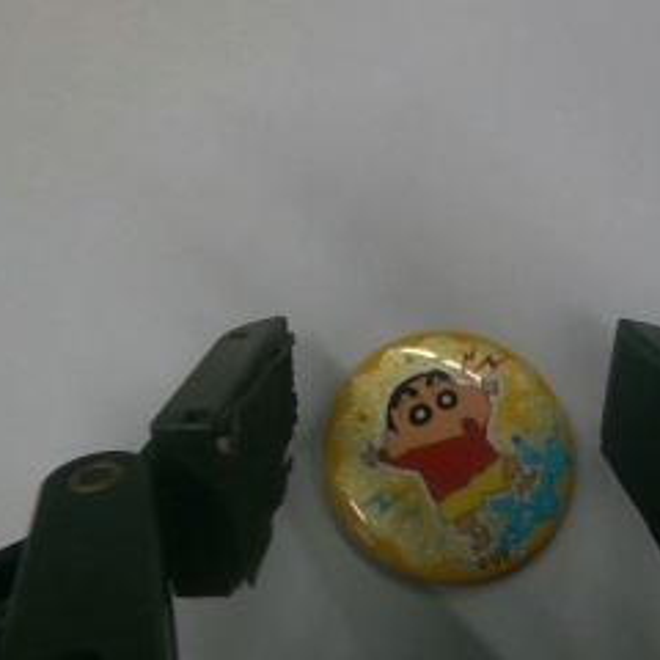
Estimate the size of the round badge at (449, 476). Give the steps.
Physical span ≈ 4.4 cm
Edges: (449, 334), (449, 581)
Apparent span = 581 - 334 = 247 px
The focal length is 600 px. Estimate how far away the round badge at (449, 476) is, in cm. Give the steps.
Distance = focal length × physical span / apparent span = 600 × 4.4 / 247 = 10.7 cm
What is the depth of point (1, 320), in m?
0.118
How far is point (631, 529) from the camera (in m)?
0.107
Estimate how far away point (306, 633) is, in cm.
9.8
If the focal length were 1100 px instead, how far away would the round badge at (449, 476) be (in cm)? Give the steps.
Distance = focal length × physical span / apparent span = 1100 × 4.4 / 247 = 19.6 cm
